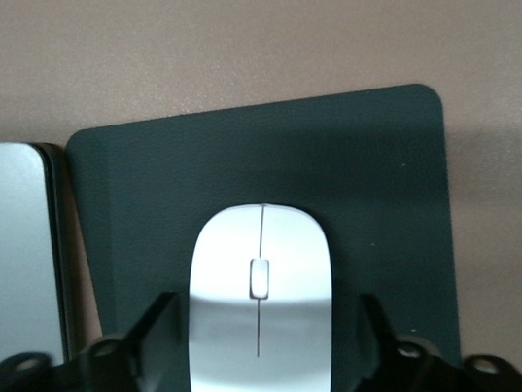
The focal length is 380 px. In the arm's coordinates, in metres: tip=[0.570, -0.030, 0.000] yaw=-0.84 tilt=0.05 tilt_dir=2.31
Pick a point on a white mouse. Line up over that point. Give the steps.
White mouse: pixel (261, 274)
Going straight down, the gripper lands at: (268, 321)
Error right in the picture ≈ 0.000 m
Error up in the picture ≈ 0.027 m
Picture right, in the arm's axes = (cos(yaw), sin(yaw)) = (cos(-0.84), sin(-0.84)) = (0.667, -0.745)
Picture up, in the arm's axes = (-sin(yaw), cos(yaw)) = (0.745, 0.667)
Move = error right × picture right + error up × picture up = 0.000 × (0.667, -0.745) + 0.027 × (0.745, 0.667) = (0.020, 0.018) m
Goal = tip + move = (0.570, -0.030) + (0.020, 0.018) = (0.590, -0.012) m
Distance to move = √(0.020² + 0.018²) = 0.027 m
Lined up already (within 0.02 m)? 0.027 ≥ 0.02, so no
